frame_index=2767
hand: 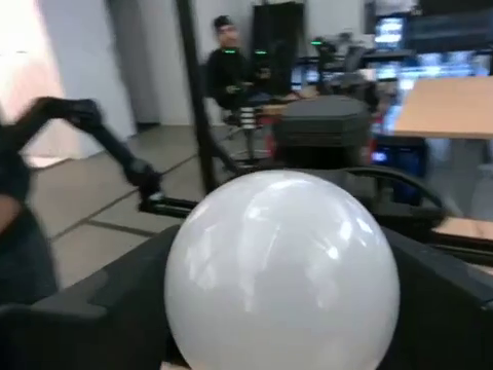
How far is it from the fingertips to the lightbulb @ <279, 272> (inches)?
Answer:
1.5 in
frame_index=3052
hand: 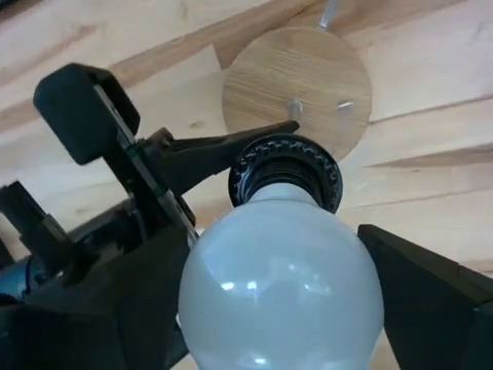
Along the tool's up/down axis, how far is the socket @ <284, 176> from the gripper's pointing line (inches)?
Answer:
0.3 in up
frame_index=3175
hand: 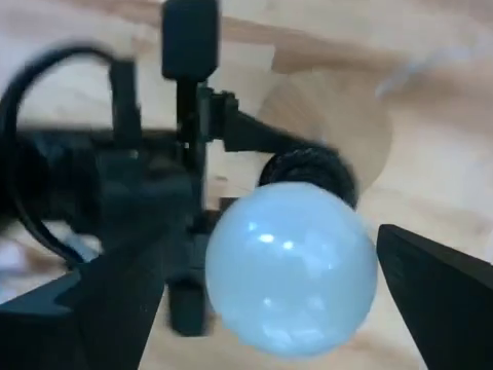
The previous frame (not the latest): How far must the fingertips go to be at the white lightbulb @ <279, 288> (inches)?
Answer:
1.2 in
